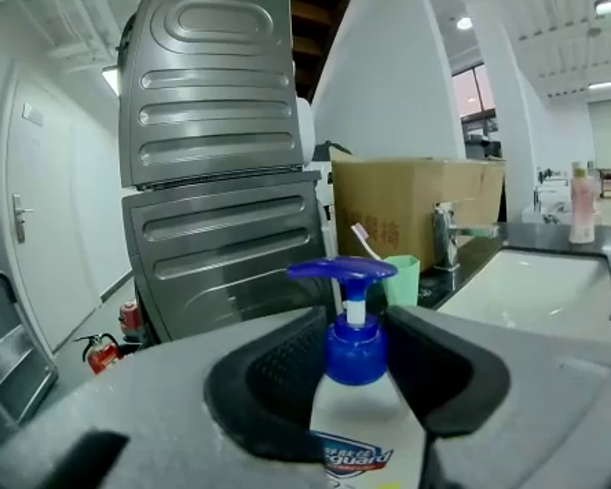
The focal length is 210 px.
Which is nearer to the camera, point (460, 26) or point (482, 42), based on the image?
point (482, 42)

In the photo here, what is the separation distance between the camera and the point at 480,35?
30.09 inches

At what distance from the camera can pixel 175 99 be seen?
410 mm

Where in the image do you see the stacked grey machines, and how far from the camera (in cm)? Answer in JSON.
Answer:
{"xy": [212, 177], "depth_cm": 49.3}

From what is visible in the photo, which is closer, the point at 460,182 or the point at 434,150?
the point at 460,182

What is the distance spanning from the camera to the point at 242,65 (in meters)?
0.443

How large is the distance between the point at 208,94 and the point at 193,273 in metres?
0.444

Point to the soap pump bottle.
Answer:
[357,444]

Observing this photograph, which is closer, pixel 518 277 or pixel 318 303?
pixel 518 277

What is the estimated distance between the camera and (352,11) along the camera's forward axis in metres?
1.036

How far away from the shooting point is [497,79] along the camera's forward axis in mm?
844

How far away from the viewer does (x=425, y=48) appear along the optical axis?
2.296 feet

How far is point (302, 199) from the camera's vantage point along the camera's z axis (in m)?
0.587

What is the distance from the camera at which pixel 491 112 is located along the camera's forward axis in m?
2.741

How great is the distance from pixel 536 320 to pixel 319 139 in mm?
2210

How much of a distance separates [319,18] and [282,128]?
1451 mm

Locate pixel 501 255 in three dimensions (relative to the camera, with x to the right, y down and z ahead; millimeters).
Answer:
(541, 57, 429)

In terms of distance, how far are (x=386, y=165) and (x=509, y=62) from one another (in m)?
1.683

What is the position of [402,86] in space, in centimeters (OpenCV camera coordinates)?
(55.6, -96.1, 93.5)
